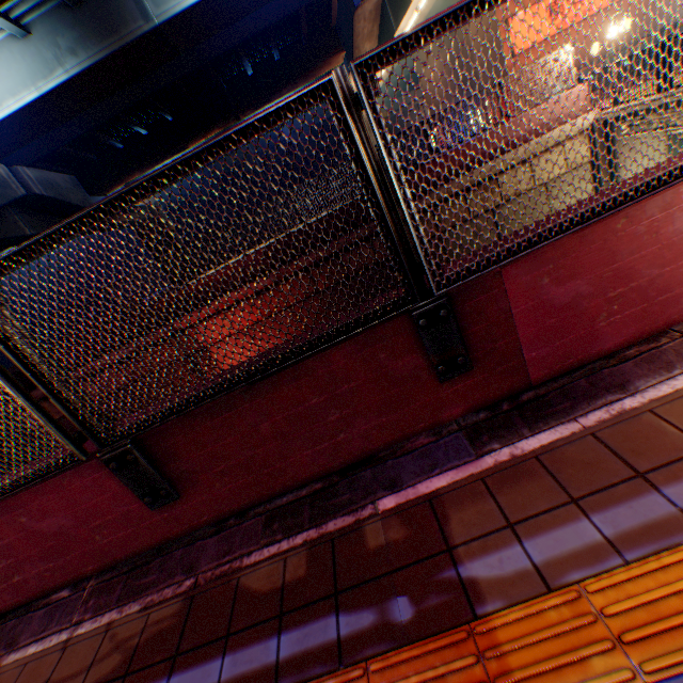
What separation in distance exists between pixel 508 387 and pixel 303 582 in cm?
186

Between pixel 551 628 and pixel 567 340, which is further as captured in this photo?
pixel 567 340

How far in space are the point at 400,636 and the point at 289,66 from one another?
25.0 m

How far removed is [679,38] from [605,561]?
7.90ft

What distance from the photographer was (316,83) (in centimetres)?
151

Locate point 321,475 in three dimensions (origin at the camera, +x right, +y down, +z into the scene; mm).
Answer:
(-153, 1041, 2654)

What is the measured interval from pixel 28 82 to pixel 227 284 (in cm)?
799

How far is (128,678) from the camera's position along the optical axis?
201 cm

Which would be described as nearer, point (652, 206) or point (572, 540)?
point (572, 540)

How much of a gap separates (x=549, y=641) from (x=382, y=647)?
28.1 inches

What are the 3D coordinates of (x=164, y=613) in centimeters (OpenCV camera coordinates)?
(-118, 181, 228)

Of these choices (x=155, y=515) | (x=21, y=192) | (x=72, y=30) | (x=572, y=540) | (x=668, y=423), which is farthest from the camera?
(x=21, y=192)

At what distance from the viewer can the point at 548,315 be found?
228cm

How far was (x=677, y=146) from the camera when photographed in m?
11.5

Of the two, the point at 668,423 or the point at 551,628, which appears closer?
the point at 551,628

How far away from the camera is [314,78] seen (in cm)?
2122

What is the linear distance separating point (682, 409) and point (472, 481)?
1.23 metres

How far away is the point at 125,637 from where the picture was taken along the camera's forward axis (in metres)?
2.25

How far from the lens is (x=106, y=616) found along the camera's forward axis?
2.48 meters

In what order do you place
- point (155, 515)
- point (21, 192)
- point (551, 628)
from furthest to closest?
1. point (21, 192)
2. point (155, 515)
3. point (551, 628)

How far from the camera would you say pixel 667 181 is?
1.83m

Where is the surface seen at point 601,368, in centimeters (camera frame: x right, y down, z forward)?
(179, 19, 235)

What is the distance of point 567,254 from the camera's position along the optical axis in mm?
2129
